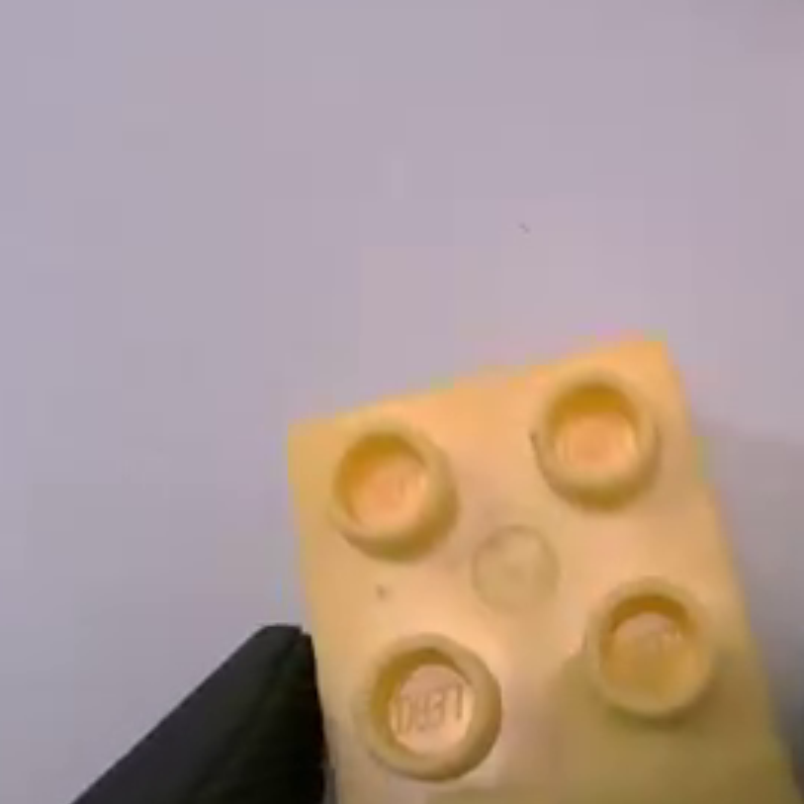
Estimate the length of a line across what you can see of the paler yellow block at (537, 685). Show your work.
Actual size ≈ 3.1 cm
Endpoints: (326, 728), (751, 643)
Size in pixels = √((751 - 326)² + (728 - 643)²) = 433 px
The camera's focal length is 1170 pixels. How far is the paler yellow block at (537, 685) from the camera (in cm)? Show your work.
Depth = focal length · actual size / size in pixels = 1170 · 3.1 / 433 = 8.4 cm
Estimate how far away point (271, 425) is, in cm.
11.4
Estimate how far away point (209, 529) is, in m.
0.111
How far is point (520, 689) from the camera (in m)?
0.082
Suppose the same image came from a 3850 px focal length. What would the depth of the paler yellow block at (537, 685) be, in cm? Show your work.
Depth = focal length · actual size / size in pixels = 3850 · 3.1 / 433 = 27.6 cm
